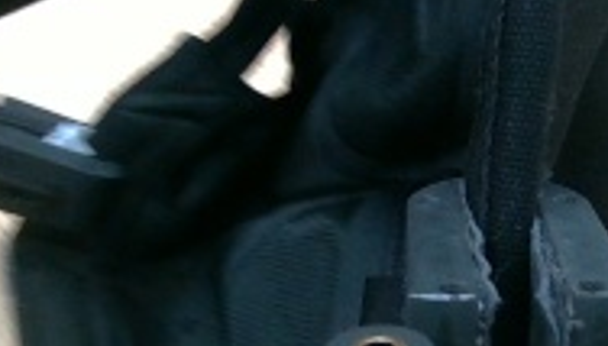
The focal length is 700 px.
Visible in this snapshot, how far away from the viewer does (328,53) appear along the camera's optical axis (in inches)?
8.43

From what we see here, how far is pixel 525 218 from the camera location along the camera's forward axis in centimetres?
9.1

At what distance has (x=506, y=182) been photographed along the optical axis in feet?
0.300

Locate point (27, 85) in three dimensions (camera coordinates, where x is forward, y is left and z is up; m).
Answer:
(0.373, 0.132, 0.042)

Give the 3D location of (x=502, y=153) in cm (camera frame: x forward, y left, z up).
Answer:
(9.1, -2.7, 0.3)

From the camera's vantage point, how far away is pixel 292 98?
0.742 ft

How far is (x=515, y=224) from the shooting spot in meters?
0.091

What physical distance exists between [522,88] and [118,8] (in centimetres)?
36.2

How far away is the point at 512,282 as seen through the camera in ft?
0.295

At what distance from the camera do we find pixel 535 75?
8.8 cm

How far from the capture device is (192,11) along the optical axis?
1.314 feet

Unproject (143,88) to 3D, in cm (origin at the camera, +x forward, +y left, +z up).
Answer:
(22.5, 4.7, 2.5)

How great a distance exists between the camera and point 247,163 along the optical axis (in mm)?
235
